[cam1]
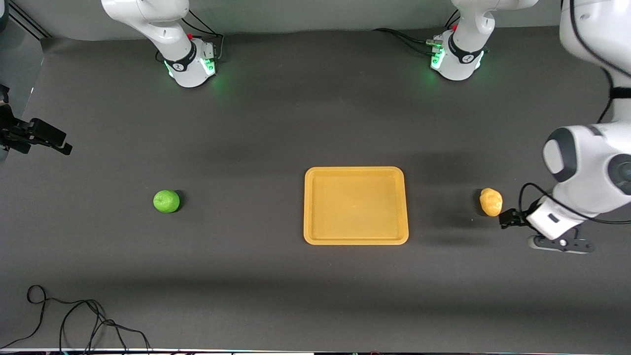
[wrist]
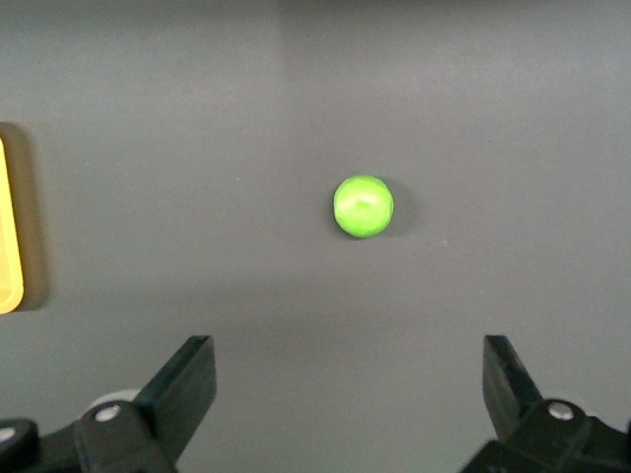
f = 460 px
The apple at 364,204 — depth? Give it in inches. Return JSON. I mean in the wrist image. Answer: {"result_in": 21.5}
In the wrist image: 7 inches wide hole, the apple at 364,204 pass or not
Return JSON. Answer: {"result": true}
